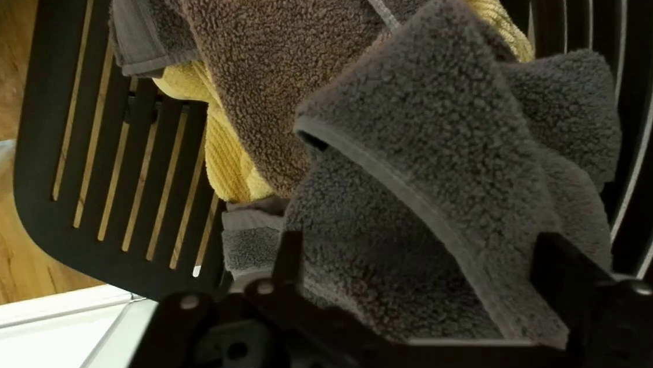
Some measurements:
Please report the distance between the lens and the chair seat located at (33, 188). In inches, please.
17.3 in.
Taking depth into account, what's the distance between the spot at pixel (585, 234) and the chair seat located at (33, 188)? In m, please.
0.481 m.
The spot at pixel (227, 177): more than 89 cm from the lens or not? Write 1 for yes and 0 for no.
0
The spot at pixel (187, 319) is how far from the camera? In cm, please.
10.1 cm.
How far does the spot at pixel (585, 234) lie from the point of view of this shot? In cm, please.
19.6 cm.
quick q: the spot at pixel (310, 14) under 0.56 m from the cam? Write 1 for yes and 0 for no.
1
